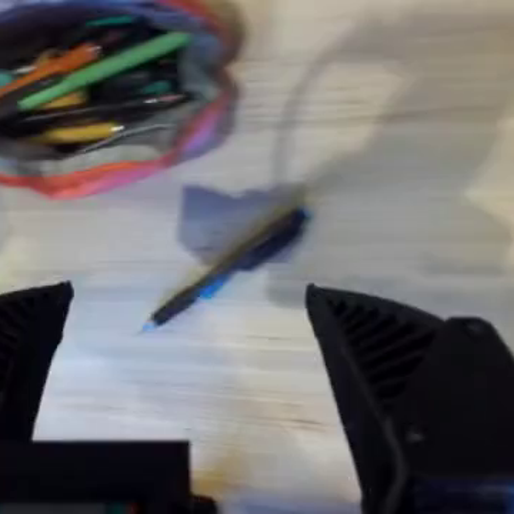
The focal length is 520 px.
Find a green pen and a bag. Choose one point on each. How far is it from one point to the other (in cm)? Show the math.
Green pen: at (172, 42), depth ~ 29.0 cm
Bag: at (182, 130), depth ~ 26.7 cm
Difference in the image plane ~ 5.5 cm
Depth difference = 29.0 - 26.7 = 2.3 cm
Total distance = sqrt(difference in the image plane**2 + depth difference**2) = sqrt(5.5**2 + 2.3**2) = 6.0 cm
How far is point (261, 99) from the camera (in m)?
0.31
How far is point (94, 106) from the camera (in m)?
0.31
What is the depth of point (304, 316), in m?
0.34
